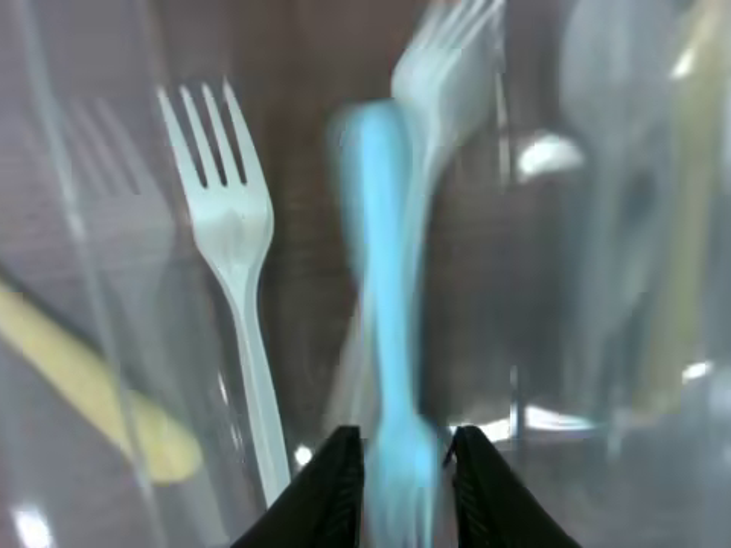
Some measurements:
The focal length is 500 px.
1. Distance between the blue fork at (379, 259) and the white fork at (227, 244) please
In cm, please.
Around 5.5 cm
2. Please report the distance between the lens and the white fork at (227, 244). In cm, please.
Around 18.4 cm
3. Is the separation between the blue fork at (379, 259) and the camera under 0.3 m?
Yes
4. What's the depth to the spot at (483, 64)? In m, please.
Around 0.173 m
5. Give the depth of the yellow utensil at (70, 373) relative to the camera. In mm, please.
Around 190 mm
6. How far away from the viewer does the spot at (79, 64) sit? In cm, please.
Around 17.0 cm
